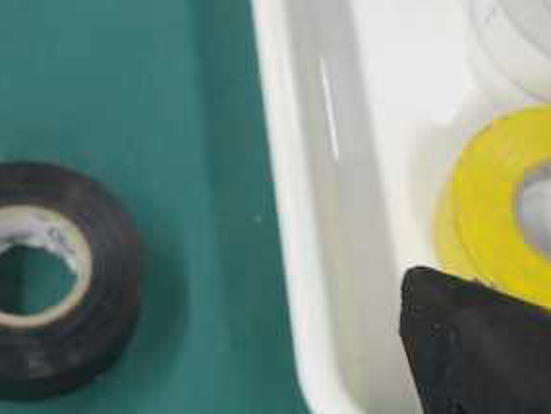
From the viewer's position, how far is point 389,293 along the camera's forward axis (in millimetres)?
365

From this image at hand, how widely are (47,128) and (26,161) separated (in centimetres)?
3.1

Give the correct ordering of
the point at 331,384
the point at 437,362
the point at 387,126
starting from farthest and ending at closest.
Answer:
1. the point at 387,126
2. the point at 331,384
3. the point at 437,362

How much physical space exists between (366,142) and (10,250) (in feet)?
0.37

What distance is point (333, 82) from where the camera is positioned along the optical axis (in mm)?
398

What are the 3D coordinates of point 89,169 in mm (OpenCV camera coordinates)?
(-55, -11, 372)

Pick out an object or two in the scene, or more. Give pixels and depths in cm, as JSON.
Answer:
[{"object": "black roll", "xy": [116, 273], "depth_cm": 33.8}]

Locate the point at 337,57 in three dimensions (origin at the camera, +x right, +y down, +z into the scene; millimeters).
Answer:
(20, -47, 403)

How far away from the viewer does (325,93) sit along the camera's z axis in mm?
395

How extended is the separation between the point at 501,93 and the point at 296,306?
12.4 centimetres

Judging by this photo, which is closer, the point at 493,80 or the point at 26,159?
the point at 26,159

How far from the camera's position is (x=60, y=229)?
343 mm

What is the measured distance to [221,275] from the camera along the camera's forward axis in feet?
1.18

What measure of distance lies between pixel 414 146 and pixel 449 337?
0.26 m

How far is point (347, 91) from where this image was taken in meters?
0.40

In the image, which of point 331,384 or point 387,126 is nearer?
point 331,384

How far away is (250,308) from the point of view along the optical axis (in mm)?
357

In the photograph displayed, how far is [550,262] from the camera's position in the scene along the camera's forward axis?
1.162 ft
